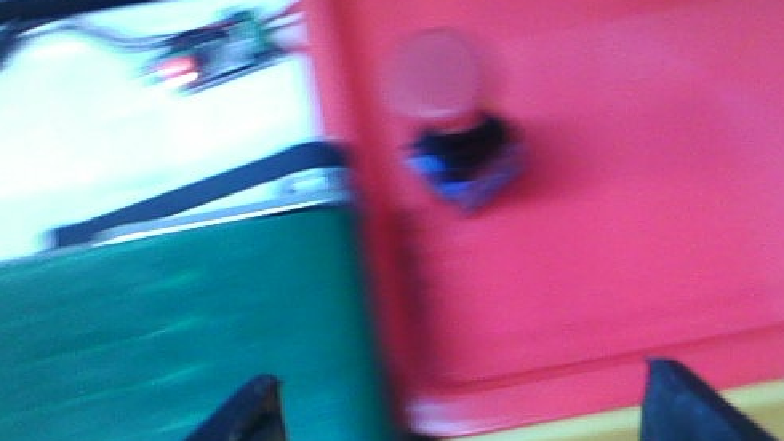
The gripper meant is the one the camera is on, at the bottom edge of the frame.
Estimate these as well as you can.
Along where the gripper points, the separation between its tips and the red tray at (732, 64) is 24.7 cm.
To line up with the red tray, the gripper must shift right.
